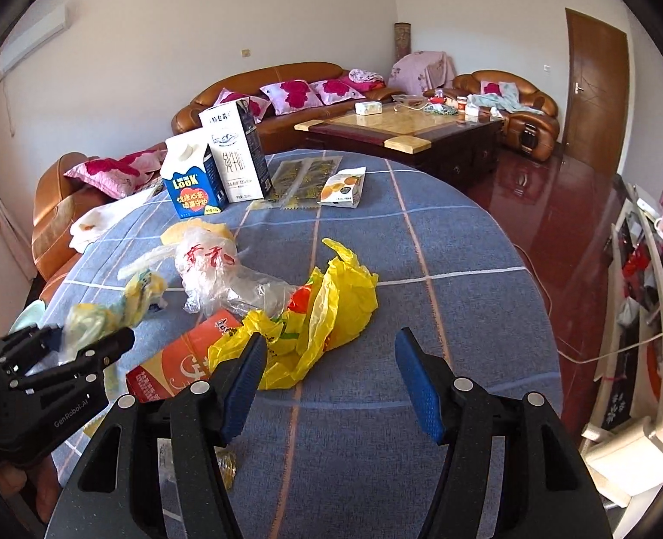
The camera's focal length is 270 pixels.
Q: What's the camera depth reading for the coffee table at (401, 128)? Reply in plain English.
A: Looks like 110.0 centimetres.
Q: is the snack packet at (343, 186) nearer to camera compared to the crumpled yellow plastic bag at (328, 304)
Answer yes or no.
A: No
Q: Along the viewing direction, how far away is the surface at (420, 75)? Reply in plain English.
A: Roughly 258.0 centimetres from the viewpoint.
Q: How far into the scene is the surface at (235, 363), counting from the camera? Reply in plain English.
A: It's 8.7 centimetres away.
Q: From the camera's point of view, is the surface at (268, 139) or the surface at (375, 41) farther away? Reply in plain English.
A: That's the surface at (375, 41).
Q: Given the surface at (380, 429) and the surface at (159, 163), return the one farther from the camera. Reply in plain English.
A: the surface at (159, 163)
